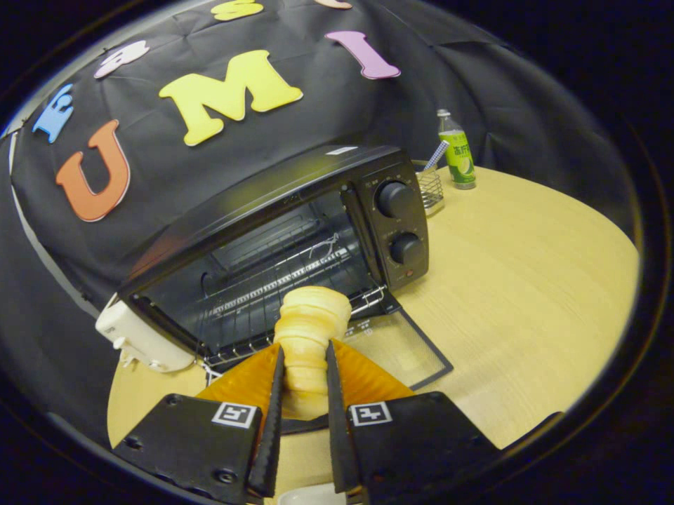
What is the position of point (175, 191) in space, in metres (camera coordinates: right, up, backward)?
(-0.406, 0.186, -0.448)

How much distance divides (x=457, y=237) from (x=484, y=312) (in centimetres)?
16.8

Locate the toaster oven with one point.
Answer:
(286, 246)

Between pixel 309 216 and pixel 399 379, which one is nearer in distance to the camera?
pixel 399 379

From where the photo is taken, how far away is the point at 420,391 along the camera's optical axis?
160mm

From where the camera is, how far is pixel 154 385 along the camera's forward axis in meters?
0.215

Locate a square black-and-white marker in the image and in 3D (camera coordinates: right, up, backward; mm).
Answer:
[234,414], at (-32, -63, -50)

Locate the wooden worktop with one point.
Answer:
[526,281]

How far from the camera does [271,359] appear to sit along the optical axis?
109 mm

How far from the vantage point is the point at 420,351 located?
0.201m

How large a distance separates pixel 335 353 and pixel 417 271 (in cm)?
17.6

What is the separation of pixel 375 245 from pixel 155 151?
1.992 ft

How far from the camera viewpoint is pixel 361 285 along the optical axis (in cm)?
26.4

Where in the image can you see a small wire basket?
(431, 189)

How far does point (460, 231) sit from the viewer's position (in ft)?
1.131

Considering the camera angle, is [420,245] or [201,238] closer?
[201,238]

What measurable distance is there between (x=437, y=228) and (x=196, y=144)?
1.955ft

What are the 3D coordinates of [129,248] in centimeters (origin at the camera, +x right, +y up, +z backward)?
(-58.1, 1.6, -43.5)

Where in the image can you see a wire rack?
[265, 287]

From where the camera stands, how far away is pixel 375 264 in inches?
9.47

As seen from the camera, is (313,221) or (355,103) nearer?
(313,221)

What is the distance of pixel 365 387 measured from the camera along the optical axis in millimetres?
82

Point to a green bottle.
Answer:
[456, 151]
